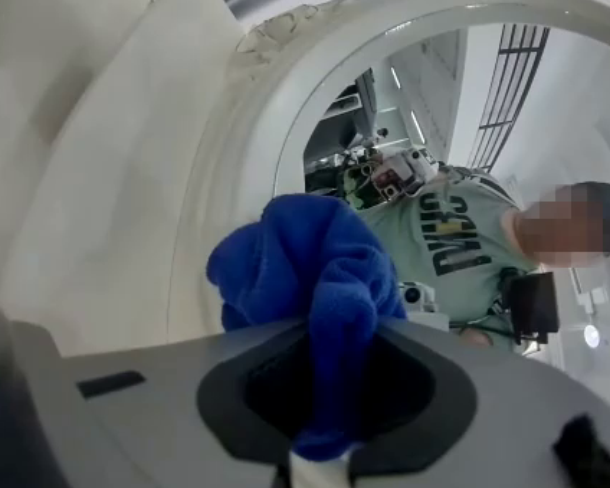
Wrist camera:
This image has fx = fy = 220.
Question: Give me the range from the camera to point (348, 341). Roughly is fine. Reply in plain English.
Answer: The camera is 90 mm from point (348, 341).

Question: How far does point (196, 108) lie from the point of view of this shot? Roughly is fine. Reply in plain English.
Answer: Depth: 214 mm.

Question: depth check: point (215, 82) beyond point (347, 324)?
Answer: yes

